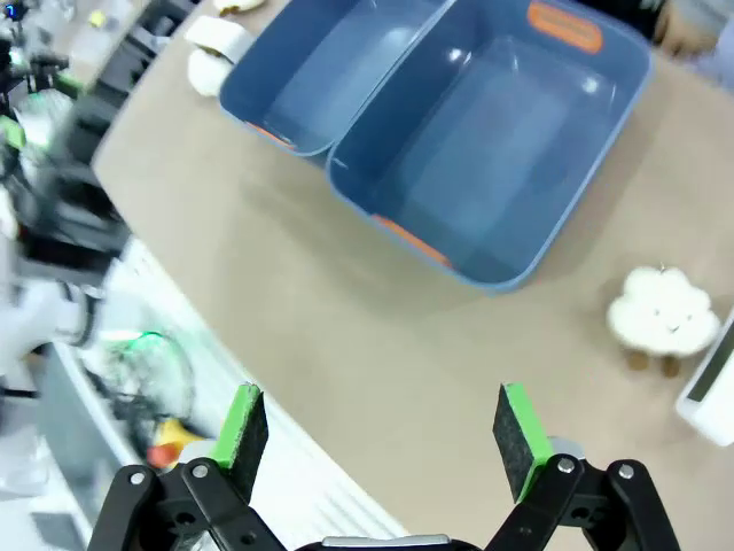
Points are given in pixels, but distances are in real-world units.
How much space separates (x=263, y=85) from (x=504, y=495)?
537 millimetres

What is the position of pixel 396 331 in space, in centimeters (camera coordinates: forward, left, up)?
(40.8, -2.8, -4.7)

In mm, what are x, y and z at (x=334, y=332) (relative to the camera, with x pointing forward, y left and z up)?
(436, 35, -51)

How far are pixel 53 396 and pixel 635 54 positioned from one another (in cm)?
129.5

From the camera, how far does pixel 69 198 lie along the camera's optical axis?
1.570m

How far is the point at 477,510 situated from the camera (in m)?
0.346

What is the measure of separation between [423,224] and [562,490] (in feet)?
1.123

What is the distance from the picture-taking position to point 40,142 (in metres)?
1.266

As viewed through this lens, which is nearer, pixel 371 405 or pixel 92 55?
pixel 371 405

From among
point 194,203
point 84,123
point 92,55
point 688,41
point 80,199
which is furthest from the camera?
point 80,199

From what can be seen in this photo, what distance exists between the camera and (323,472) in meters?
0.570

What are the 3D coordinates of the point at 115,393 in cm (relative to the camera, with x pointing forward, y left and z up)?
(73.7, 53.0, -23.0)

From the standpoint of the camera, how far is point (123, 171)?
0.657m

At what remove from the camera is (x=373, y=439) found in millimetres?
400

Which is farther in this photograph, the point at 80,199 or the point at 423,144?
the point at 80,199

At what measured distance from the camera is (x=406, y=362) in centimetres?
39.9

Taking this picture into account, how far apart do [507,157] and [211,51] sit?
0.452m

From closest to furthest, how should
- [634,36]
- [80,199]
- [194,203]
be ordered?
[634,36], [194,203], [80,199]

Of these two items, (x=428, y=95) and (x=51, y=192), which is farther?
(x=51, y=192)

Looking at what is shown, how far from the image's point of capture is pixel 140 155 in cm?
64.0

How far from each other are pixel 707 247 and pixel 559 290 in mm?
160

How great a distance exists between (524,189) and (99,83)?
1758 mm

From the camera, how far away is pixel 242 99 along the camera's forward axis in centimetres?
46.3
